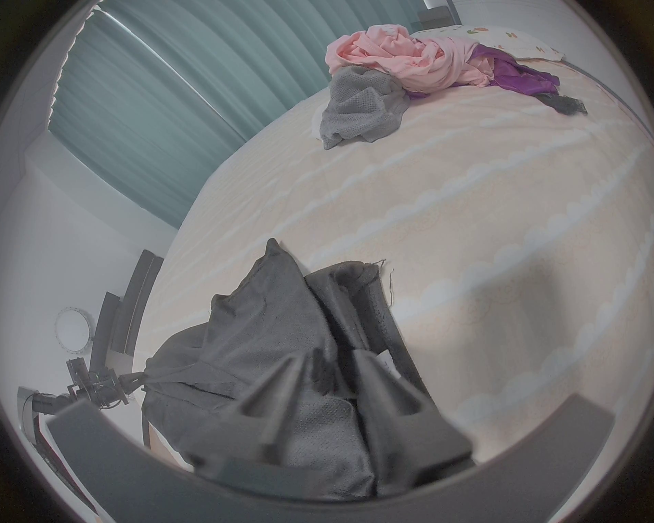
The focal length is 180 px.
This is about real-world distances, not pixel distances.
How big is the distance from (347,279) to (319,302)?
3.1 cm

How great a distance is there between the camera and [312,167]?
0.879ft

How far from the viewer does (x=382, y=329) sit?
0.114 metres

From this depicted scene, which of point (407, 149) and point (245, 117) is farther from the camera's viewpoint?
point (245, 117)

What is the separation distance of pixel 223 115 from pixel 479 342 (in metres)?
1.727

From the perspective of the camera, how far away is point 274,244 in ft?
0.672

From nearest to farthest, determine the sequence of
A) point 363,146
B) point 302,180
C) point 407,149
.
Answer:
1. point 407,149
2. point 363,146
3. point 302,180

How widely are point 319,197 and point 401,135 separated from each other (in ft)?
0.470

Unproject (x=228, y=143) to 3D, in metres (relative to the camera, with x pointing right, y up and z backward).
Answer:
(-0.822, 0.984, -1.194)

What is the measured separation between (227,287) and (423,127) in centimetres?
35.8

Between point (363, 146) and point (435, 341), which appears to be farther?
point (363, 146)

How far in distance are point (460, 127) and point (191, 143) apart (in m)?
1.862

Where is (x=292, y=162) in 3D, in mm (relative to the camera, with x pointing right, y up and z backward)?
(-69, 199, -323)

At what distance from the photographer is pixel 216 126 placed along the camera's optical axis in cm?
105.3

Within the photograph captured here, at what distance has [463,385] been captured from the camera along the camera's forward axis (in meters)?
0.074

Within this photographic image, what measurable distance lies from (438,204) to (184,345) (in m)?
0.420

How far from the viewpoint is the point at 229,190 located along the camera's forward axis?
1.659 ft

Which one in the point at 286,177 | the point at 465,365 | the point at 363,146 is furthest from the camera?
the point at 286,177

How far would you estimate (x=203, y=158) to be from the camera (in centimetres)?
126.0

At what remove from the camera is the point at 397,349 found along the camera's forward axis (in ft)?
0.329

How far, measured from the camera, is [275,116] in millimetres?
1073

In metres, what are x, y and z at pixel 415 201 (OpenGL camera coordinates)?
(0.079, 0.053, -0.145)

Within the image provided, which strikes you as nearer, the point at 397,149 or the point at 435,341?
the point at 435,341
